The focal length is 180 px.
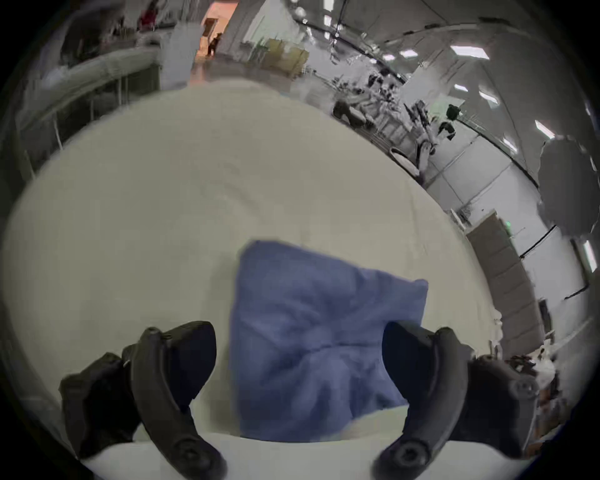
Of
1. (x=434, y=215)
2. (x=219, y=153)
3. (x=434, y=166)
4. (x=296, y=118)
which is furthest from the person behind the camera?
(x=434, y=166)

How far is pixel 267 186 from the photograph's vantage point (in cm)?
25.7

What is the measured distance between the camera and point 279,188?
266mm

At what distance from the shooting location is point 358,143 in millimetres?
662

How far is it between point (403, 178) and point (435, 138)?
196.8 cm

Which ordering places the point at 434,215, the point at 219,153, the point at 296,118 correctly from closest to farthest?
the point at 219,153 → the point at 296,118 → the point at 434,215

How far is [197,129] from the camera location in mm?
262

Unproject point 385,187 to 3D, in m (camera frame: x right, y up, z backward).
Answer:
(0.264, 0.165, -0.496)

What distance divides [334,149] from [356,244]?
1.104 ft

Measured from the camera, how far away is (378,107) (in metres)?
3.440

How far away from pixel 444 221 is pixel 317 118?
2.840 feet

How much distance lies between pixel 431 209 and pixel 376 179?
0.482 metres

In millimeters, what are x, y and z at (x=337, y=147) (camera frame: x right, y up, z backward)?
(116, 290, -494)

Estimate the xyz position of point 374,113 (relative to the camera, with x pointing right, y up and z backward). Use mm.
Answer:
(1954, 3347, -3634)

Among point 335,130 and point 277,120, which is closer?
point 277,120

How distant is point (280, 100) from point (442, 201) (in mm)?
3293

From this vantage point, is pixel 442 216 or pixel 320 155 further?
pixel 442 216

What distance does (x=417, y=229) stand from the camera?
45.0cm

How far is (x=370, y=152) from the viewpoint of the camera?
67.2cm

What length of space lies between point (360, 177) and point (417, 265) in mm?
264

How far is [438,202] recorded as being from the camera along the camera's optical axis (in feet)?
8.506

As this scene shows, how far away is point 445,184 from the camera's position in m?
2.480

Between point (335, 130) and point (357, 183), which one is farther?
point (335, 130)
